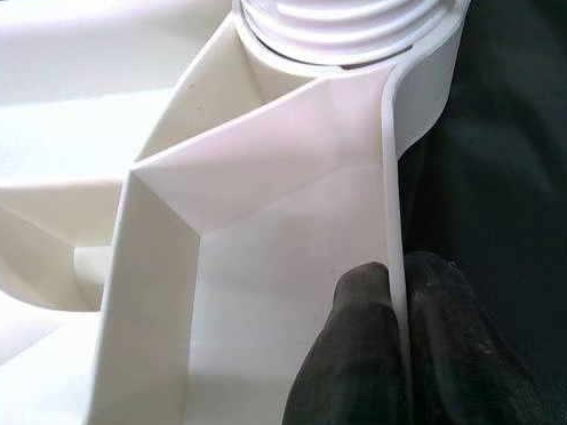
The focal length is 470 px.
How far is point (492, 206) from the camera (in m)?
0.128
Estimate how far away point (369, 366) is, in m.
0.062
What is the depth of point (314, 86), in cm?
11.5
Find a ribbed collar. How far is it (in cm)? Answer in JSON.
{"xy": [351, 18], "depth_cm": 10.6}
